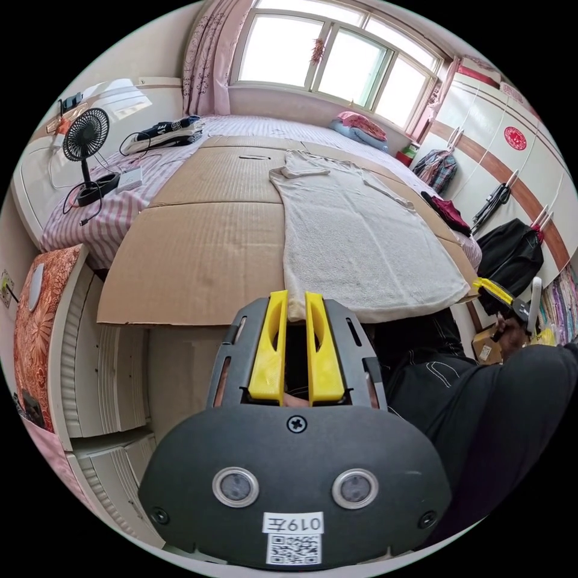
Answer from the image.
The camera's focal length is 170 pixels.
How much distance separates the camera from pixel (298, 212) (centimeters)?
47.5 centimeters
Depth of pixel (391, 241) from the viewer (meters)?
0.521 meters
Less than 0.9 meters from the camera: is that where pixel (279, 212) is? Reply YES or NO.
YES
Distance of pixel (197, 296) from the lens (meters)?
0.294 meters
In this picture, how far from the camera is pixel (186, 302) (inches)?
11.2 inches
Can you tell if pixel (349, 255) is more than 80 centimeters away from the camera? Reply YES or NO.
NO
